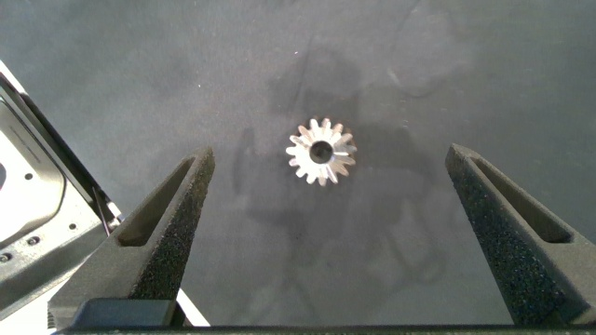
Q1. Given 6.1 in, is the spot at 62,57 nearer the camera than that?
A1. nope

Q2. What distance is the spot at 331,126 from the camera at? Use a full sentence.
A2. The camera's distance to the spot at 331,126 comes out to 8.1 in.

Q3. Report the depth value at the spot at 305,303. Use a full sentence.
A3. Measured from the camera, the spot at 305,303 is 9.7 in away.

Q4. Please compare the spot at 399,69 and the spot at 535,251 and say which is nearer to the camera. Use a full sentence.
A4. Weighing the spot at 399,69 against the spot at 535,251 for camera distance, the nearer is the spot at 535,251.

Q5. Which of the spot at 319,219 and the spot at 469,187 is at the front, depth-wise? Use a full sentence.
A5. In this photo, of the spot at 319,219 and the spot at 469,187, the one closer to the camera is the spot at 469,187.

Q6. Estimate the true distance between the spot at 469,187 and the spot at 535,251. Use a full sentence.
A6. In the real scene, the spot at 469,187 and the spot at 535,251 are separated by 1.4 in, point to point.

